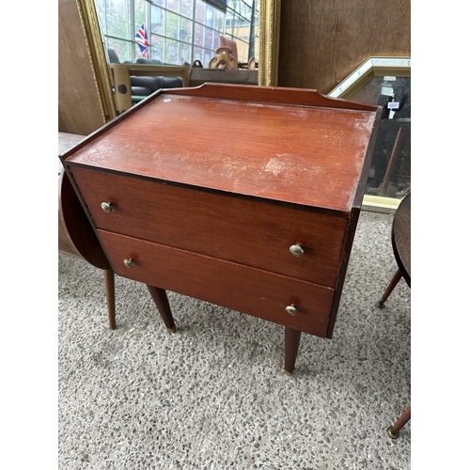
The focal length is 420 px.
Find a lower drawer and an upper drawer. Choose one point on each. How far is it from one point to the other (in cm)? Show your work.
Lower drawer: at (222, 283), depth ≈ 118.0 cm
Upper drawer: at (217, 224), depth ≈ 104.6 cm
Offset in the image plane ≈ 16.4 cm
Depth offset = 118.0 − 104.6 = 13.4 cm
Straight-line distance = √(offset in the image plane² + depth offset²) = √(16.4² + 13.4²) = 21.2 cm
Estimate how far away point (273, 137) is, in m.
1.124
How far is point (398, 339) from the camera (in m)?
1.575
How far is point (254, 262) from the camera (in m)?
1.081
